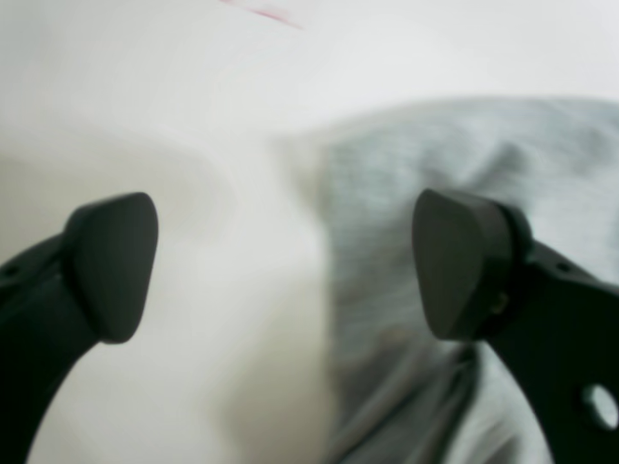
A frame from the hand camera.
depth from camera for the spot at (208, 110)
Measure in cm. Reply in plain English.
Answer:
The camera sees the spot at (208, 110) at a depth of 20.1 cm.
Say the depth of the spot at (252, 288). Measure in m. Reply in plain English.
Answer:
From where the picture was taken, the spot at (252, 288) is about 0.184 m away.
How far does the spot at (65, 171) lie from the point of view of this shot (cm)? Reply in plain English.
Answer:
Along the camera's viewing axis, the spot at (65, 171) is 19.0 cm out.
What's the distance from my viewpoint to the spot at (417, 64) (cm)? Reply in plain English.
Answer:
The camera is separated from the spot at (417, 64) by 21.5 cm.
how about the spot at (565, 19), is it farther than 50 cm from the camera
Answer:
Nope
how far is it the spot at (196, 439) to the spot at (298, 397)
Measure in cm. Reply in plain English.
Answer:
Between the spot at (196, 439) and the spot at (298, 397), the distance is 5.4 cm.
